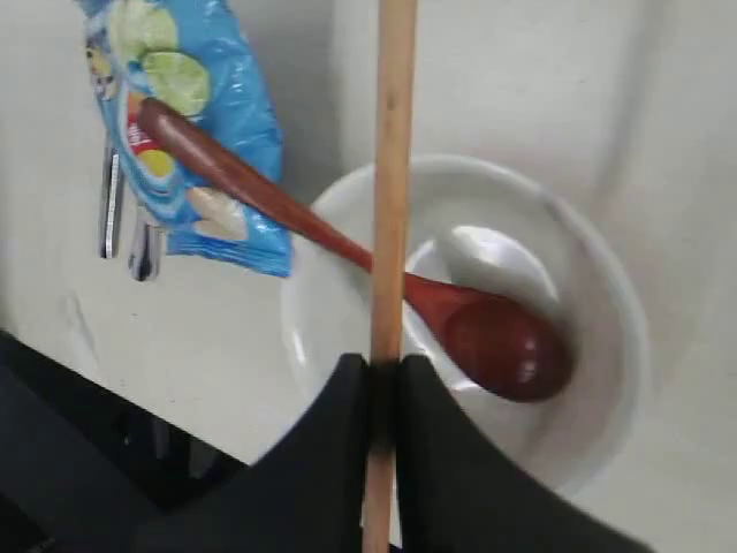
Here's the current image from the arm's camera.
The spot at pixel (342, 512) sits 6.2 centimetres from the camera.
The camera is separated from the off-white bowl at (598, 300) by 21.4 centimetres.
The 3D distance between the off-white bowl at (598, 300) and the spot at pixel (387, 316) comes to 13.2 centimetres.
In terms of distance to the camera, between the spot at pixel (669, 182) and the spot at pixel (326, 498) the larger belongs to the spot at pixel (669, 182).
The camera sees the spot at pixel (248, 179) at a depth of 20.0 centimetres.
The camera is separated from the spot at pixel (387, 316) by 11.1 centimetres.
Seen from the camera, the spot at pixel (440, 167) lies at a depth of 18.9 centimetres.
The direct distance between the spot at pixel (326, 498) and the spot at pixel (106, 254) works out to 31.6 centimetres.
